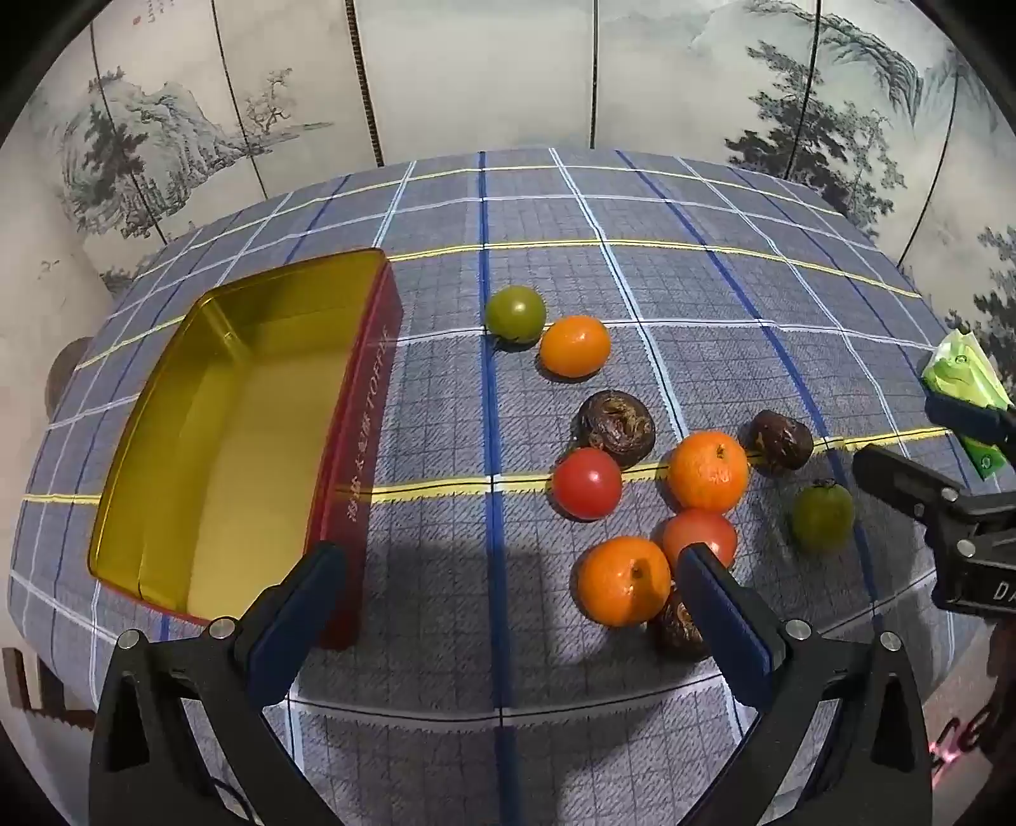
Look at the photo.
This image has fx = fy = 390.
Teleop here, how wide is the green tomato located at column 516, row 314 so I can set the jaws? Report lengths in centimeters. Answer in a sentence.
The green tomato located at column 516, row 314 has a width of 3.5 cm.

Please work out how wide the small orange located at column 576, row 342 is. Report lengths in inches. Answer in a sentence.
The real width of the small orange located at column 576, row 342 is roughly 1.5 in.

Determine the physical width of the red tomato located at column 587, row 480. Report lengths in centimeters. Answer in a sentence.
From the image, the width of the red tomato located at column 587, row 480 is estimated at 3.0 cm.

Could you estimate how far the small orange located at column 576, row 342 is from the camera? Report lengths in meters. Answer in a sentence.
Measured from the camera, the small orange located at column 576, row 342 is 0.201 m away.

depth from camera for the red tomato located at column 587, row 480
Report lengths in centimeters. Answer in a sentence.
The range from the camera to the red tomato located at column 587, row 480 is 15.9 cm.

